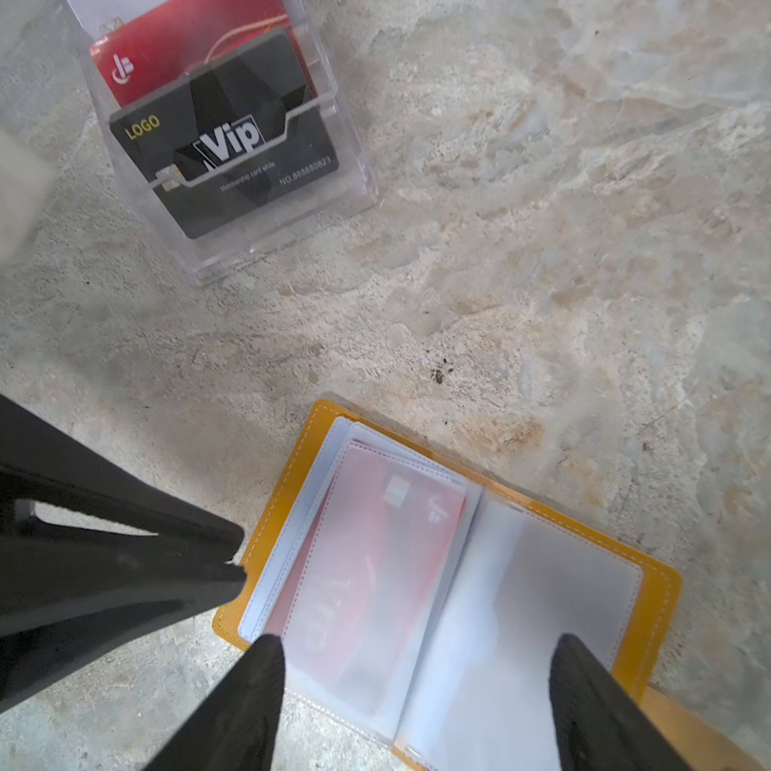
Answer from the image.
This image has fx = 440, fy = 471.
how far is the red credit card at (206, 21) away from the gripper tips
Report lengths in mm. Just the number. -> 243
